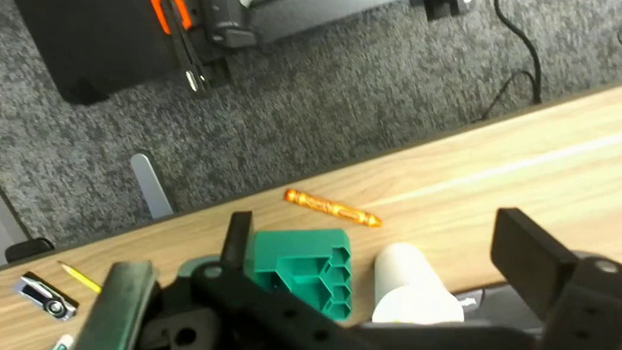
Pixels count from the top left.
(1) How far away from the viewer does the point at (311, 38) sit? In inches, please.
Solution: Around 54.6 in
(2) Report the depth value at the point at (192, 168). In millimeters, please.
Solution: Around 1567 mm
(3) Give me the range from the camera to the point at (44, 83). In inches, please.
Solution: Around 60.1 in
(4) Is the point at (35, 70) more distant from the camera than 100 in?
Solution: No
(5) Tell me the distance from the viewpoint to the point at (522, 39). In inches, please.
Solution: Around 53.6 in
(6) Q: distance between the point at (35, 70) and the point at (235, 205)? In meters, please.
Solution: Around 1.370 m
